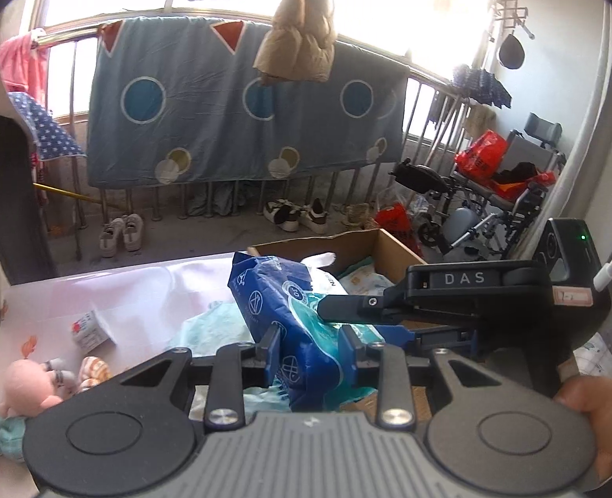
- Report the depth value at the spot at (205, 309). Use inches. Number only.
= 19.1
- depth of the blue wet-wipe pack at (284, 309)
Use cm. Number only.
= 14.3
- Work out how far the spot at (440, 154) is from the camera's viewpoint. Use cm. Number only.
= 196.2
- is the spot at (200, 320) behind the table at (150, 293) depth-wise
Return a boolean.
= false
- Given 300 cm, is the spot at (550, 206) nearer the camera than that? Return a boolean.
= true
